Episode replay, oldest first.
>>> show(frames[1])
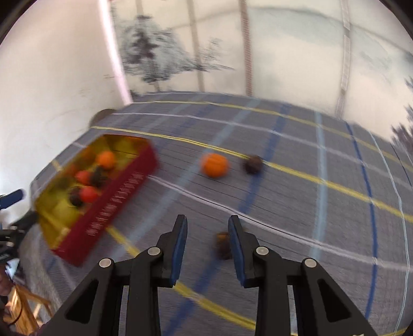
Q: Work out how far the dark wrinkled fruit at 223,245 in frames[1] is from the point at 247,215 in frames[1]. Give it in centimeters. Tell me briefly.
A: Looks like 5.1 cm.
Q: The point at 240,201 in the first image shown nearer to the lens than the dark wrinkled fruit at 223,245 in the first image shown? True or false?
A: False
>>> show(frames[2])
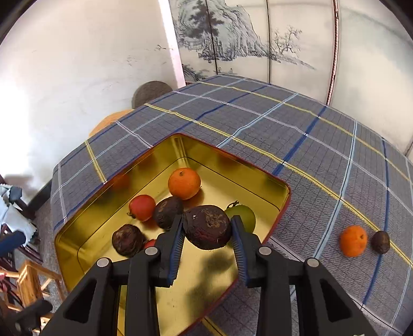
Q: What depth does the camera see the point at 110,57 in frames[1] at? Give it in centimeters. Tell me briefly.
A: Approximately 127.8 cm.
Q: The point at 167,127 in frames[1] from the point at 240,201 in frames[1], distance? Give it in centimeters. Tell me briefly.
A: 28.0 cm or so.
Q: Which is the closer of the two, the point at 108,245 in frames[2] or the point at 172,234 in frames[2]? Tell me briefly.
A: The point at 172,234 in frames[2].
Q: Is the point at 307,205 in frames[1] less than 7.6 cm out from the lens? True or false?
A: False
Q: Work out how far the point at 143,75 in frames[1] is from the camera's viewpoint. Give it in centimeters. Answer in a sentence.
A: The point at 143,75 in frames[1] sits about 134.1 cm away.
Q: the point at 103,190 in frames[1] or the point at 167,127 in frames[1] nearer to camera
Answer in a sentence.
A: The point at 103,190 in frames[1] is the nearer one.
